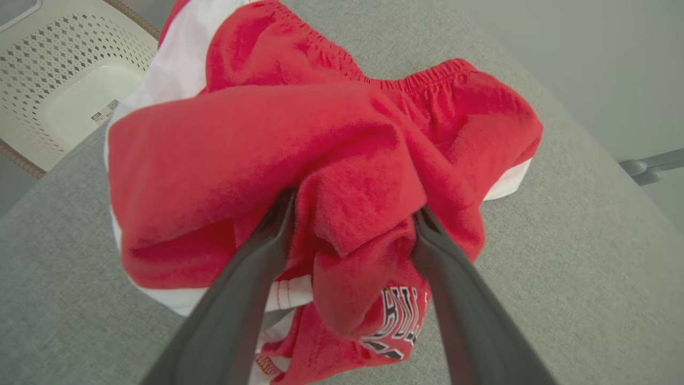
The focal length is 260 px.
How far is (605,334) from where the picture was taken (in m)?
0.18

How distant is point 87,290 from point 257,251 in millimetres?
107

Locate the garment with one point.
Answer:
(299,139)

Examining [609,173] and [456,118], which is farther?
[609,173]

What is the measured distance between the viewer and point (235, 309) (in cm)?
6.1

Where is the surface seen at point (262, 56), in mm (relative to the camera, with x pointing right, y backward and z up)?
(-38, -126, 62)

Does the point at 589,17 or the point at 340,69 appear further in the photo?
the point at 589,17

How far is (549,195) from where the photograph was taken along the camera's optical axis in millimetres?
193

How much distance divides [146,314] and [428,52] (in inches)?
9.67

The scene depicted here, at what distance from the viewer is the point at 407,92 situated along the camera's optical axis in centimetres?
14.8

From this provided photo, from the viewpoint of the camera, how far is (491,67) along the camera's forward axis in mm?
216

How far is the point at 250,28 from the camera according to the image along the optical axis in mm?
134

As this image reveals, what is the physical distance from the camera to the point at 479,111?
140 millimetres

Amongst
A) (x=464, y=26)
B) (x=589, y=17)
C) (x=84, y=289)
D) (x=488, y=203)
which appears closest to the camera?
(x=84, y=289)

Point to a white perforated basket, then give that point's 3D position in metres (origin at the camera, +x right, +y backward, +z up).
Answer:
[64,75], at (-0.446, -0.397, 0.177)

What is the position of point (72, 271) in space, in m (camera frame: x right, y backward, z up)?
(-0.126, -0.116, -0.041)

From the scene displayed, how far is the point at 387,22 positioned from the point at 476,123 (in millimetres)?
123

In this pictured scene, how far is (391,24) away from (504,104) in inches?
4.60

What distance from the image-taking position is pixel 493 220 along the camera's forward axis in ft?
0.57
